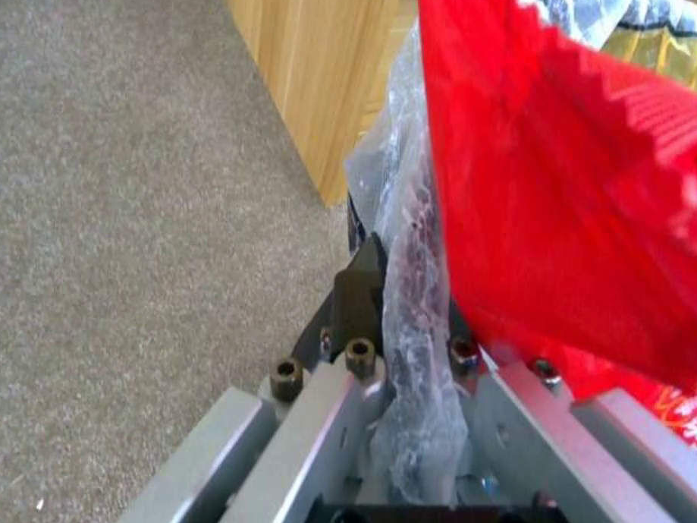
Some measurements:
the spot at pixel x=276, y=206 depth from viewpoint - 44.6cm.
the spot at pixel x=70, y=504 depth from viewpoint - 27.0cm.
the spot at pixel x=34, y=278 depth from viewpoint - 33.1cm.
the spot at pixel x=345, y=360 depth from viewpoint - 9.7cm.
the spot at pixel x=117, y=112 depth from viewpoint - 43.7cm.
